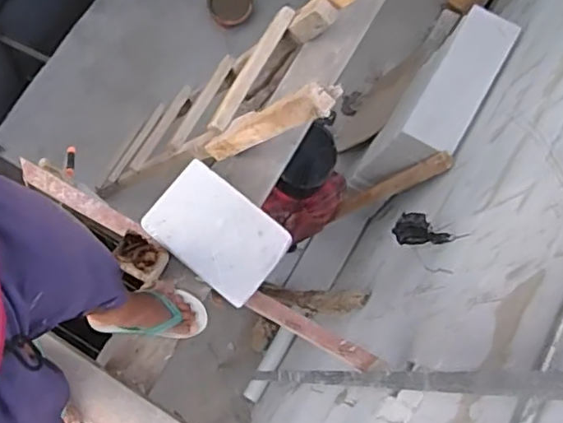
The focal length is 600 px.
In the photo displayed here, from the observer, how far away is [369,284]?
2.318 m

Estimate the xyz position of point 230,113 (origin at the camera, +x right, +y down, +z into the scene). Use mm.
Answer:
(-127, -231, 1441)

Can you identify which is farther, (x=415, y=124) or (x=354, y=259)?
(x=354, y=259)

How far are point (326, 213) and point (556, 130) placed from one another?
0.794m

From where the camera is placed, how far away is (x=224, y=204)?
1337 millimetres

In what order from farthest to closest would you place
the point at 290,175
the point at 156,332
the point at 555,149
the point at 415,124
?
the point at 415,124 > the point at 290,175 > the point at 555,149 > the point at 156,332

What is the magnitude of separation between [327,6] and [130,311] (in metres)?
0.811

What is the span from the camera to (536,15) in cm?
237.6

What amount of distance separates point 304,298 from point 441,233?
904 millimetres

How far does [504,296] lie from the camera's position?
1235 mm

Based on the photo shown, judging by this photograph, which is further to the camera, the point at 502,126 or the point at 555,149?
the point at 502,126

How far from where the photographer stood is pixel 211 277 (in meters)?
1.326

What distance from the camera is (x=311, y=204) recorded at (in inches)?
80.12

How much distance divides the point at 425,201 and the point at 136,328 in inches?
50.05

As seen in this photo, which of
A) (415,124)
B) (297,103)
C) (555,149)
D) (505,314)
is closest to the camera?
(297,103)

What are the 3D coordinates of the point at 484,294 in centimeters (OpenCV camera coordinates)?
(41.2, 17.4, 131.7)

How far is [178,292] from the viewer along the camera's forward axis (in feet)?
4.427

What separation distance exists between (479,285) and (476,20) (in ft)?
4.628

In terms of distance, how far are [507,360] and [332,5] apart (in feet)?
2.739

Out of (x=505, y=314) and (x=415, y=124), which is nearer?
(x=505, y=314)

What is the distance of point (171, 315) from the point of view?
51.73 inches

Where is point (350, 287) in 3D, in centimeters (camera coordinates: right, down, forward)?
(25.6, 29.9, 240.0)

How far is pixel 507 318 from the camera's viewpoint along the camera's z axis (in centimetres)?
116.2
